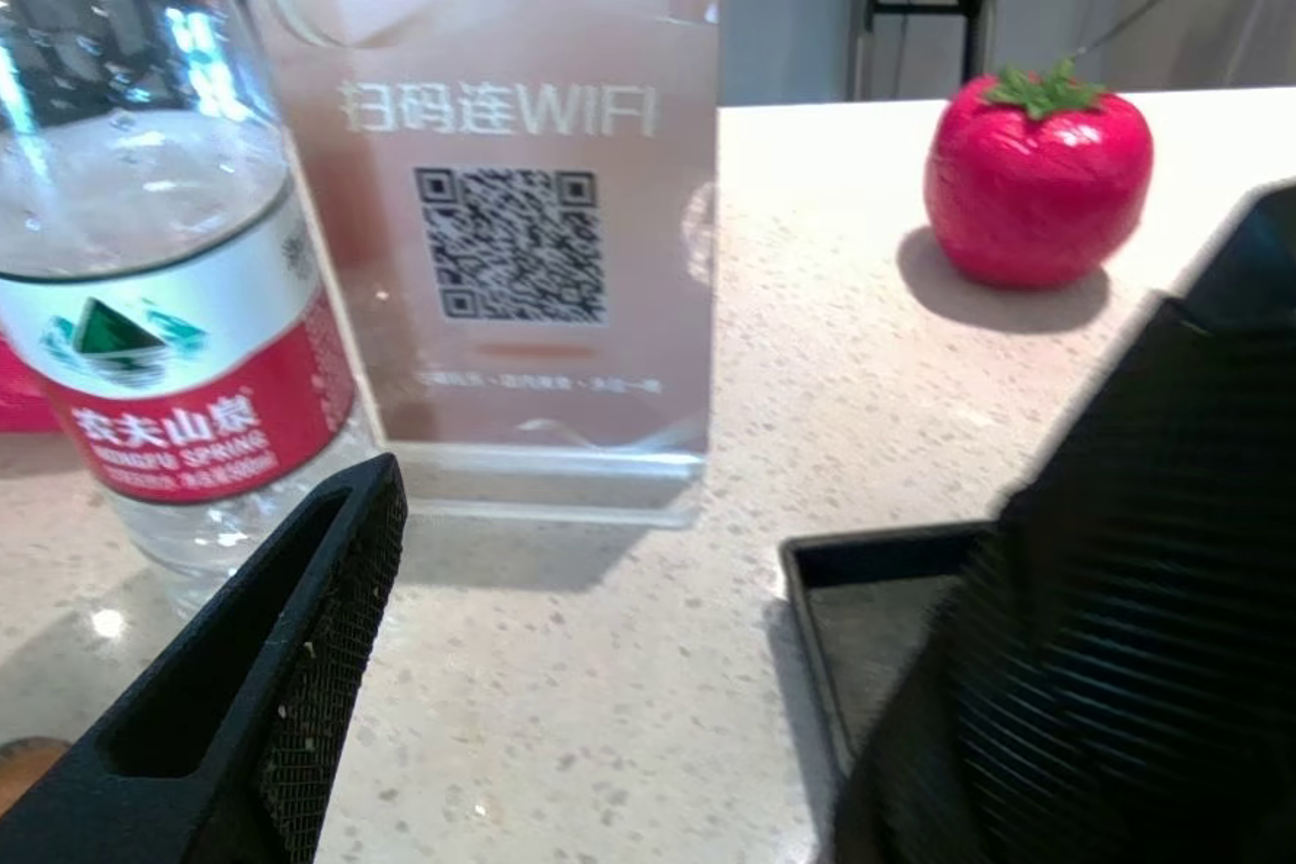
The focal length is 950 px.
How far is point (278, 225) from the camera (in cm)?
18.5
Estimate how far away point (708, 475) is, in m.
0.302
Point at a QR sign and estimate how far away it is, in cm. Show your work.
Position in the image: (513, 216)
Edge pixels: (429, 246), (600, 246)
Size in the image = 600 - 429 = 171 px
Real size ≈ 4.5 cm
Distance = focal length × real size / size in the image = 950 × 4.5 / 171 = 25.0 cm
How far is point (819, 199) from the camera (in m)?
0.422
